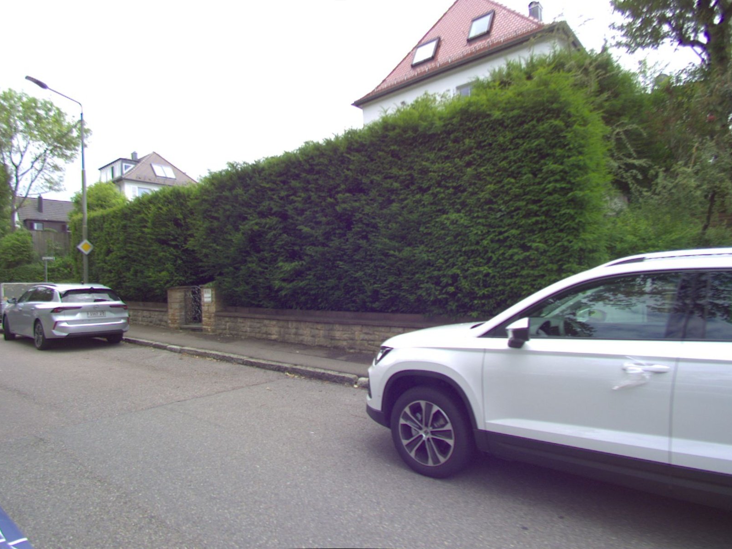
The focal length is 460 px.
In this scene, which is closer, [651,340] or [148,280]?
[651,340]

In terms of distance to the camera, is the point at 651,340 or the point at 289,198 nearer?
the point at 651,340

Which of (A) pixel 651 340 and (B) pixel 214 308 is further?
(B) pixel 214 308

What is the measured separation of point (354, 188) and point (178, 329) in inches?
271

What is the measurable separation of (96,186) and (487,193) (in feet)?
113

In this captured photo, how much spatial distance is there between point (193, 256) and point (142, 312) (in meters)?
2.64

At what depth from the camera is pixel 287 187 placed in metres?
9.53

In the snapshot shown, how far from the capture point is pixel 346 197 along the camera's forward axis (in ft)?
27.6

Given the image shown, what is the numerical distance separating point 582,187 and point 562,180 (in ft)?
1.01

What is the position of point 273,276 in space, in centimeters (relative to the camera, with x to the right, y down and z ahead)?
(-196, 4, 958)

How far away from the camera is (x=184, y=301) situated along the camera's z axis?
12.4 m

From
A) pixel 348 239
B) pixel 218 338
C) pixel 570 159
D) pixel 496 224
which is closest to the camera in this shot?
pixel 570 159

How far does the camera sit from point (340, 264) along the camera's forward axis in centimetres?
863

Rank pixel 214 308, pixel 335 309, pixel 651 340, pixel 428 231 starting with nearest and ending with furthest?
pixel 651 340 → pixel 428 231 → pixel 335 309 → pixel 214 308

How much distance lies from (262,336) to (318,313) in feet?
4.96

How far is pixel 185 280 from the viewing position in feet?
41.4

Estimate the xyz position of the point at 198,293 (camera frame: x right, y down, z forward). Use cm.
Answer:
(-469, 53, 1252)

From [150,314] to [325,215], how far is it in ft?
25.0

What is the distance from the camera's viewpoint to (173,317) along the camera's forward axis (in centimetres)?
1249

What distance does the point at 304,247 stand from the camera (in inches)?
365

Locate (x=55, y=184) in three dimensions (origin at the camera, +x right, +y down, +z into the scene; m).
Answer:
(-24.44, -6.85, 34.65)

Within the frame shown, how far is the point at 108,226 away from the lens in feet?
48.5

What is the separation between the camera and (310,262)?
913cm
